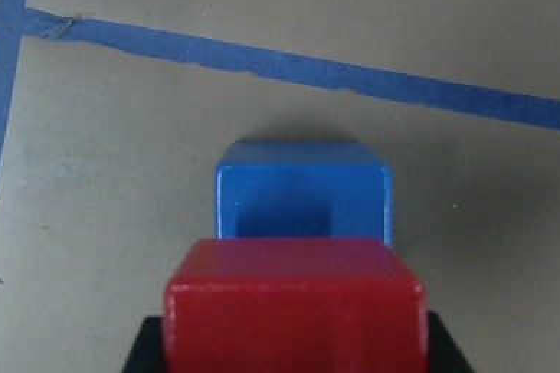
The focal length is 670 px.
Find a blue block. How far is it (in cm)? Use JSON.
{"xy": [303, 196], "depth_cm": 18.7}
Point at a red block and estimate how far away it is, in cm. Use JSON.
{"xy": [295, 340], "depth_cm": 12.9}
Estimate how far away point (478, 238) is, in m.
0.234
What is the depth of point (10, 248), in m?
0.245
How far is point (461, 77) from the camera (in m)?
0.230
